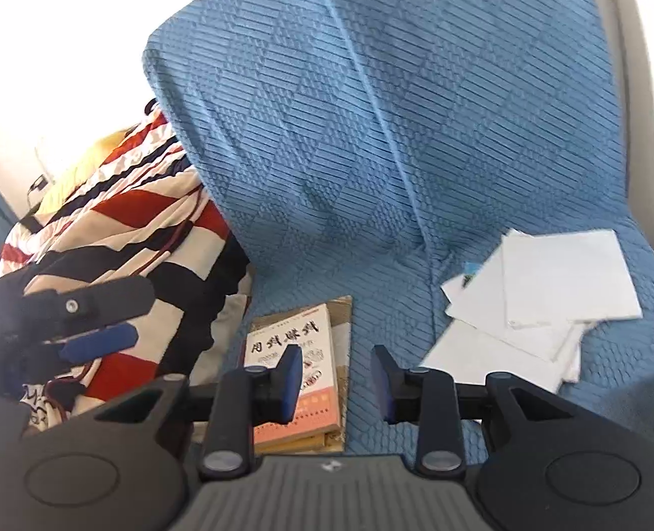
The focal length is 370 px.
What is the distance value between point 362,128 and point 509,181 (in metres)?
0.23

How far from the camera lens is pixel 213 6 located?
1.454 ft

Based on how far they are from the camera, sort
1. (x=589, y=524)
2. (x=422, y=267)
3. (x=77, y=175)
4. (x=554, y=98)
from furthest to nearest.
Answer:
(x=77, y=175) → (x=422, y=267) → (x=554, y=98) → (x=589, y=524)

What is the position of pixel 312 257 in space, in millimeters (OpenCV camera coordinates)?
(-27, -16, 699)

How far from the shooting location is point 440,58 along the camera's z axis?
0.41 m

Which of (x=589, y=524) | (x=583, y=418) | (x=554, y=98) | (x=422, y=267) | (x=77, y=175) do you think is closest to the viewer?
(x=589, y=524)

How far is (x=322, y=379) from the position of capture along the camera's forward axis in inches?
19.35

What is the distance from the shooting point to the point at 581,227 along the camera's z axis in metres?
0.48

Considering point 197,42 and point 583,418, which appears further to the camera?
point 197,42

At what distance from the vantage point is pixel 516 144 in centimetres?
45.8

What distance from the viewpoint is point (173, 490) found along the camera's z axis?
0.05 m

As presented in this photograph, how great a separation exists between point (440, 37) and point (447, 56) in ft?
0.09

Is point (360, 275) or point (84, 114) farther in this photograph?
point (84, 114)

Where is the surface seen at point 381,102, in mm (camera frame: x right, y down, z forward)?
(72, -217, 454)

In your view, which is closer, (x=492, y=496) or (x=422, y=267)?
(x=492, y=496)

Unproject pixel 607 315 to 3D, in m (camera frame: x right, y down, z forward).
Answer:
(0.356, 0.064, 0.368)

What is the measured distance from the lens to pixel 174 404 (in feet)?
0.24

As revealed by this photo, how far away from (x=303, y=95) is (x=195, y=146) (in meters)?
0.22

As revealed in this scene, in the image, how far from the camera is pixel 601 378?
32.1cm

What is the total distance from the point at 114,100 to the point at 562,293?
1994mm

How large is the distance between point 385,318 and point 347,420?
16.5cm

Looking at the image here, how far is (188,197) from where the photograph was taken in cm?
74.2

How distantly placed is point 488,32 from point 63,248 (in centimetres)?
85.0
